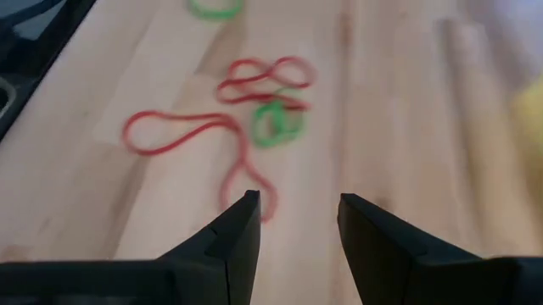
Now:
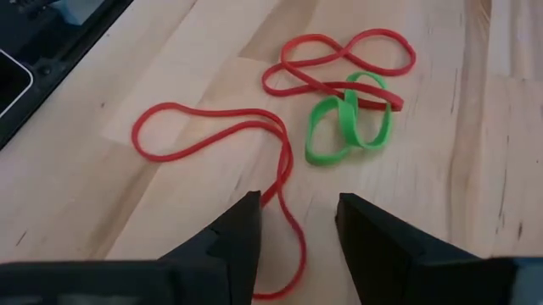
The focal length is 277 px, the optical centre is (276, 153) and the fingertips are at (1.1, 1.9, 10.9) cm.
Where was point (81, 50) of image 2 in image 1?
[43, 63]
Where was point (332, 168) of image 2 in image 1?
[271, 148]
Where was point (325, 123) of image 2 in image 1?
[263, 120]
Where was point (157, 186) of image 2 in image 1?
[152, 174]
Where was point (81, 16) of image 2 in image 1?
[36, 31]
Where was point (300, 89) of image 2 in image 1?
[244, 98]
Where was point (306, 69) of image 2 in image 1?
[246, 84]
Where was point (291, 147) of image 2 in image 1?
[244, 137]
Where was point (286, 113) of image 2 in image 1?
[236, 115]
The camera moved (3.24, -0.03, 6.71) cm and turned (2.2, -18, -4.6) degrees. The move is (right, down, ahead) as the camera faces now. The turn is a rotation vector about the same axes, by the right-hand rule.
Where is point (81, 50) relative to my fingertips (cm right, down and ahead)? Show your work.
Match in image 1: (43, 63)
Lens distortion: small
With the camera's turn undone = (43, 63) rotated by (-2.2, 18, 4.6) degrees = (171, 77)
Parallax in x = 171 - 81 = 90 px
Pixels from centre = 171 - 276 = -105 px
Depth = (focal length * move right - pixels from centre * move ahead) / parallax = (277 * 3.24 - (-105) * 6.71) / 90 = (897.48 - (-704.55)) / 90 = 1602.03 / 90 = 17.8 cm
Right of the camera ≈ -12.8 cm
Down from the camera ≈ -6.7 cm
From the fingertips = (right, down, depth) - fingertips = (-12.8, -6.7, 17.8) - (1.1, 1.9, 10.9) = (-13.9, -8.6, 6.9) cm
Between the fingers? no
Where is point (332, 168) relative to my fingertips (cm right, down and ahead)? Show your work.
Match in image 1: (271, 148)
Lens distortion: small
With the camera's turn undone = (271, 148) rotated by (-2.2, 18, 4.6) degrees = (360, 162)
Parallax in x = 360 - 332 = 28 px
Pixels from centre = 360 - 276 = 84 px
Depth = (focal length * move right - pixels from centre * move ahead) / parallax = (277 * 3.24 - 84 * 6.71) / 28 = (897.48 - 563.64) / 28 = 333.84 / 28 = 11.9 cm
Right of the camera = (x - centre x) * depth / focal length = (332 - 276) * 11.9 / 277 = 2.4 cm
Down from the camera = (y - centre y) * depth / focal length = (168 - 153) * 11.9 / 277 = 0.6 cm
From the fingertips = (right, down, depth) - fingertips = (2.4, 0.6, 11.9) - (1.1, 1.9, 10.9) = (1.3, -1.3, 1.0) cm
Between the fingers? maybe
